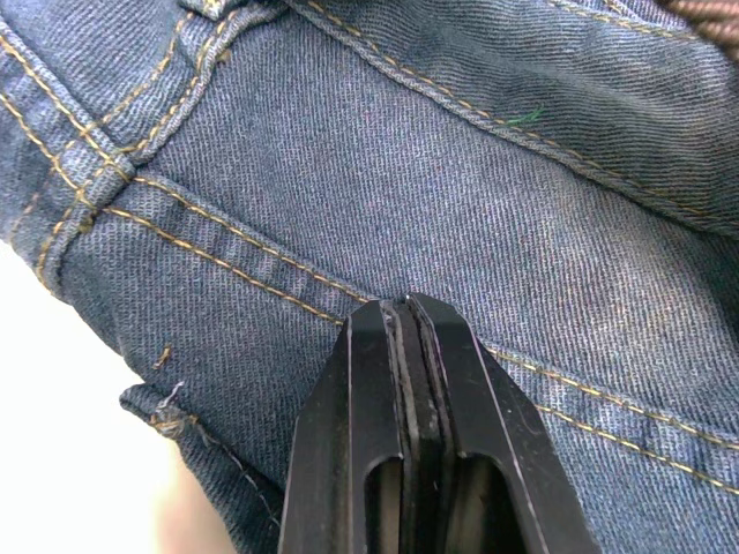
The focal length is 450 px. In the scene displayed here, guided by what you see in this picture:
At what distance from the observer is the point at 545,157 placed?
0.341 feet

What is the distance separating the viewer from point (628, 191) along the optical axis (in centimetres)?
9.9

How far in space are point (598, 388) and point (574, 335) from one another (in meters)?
0.012

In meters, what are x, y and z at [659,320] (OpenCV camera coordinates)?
(0.062, 0.010, 0.094)

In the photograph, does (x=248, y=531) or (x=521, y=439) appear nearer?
(x=521, y=439)

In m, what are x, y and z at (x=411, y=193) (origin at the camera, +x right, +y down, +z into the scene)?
(0.010, -0.018, 0.104)

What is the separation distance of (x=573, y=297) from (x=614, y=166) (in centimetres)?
3.1

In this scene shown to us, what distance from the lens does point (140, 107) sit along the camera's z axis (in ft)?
0.309

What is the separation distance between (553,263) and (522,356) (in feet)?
0.072

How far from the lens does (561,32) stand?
0.096 m

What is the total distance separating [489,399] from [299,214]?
0.061 m

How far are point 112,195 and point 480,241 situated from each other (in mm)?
80

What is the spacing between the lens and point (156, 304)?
0.300 ft

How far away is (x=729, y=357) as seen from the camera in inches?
3.65

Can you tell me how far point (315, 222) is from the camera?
0.342ft

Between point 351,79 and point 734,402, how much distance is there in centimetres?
10.7

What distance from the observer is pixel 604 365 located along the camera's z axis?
0.092 meters

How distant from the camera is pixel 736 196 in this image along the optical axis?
9.4 centimetres

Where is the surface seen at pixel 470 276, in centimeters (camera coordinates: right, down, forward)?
(2.3, 0.1, 10.0)
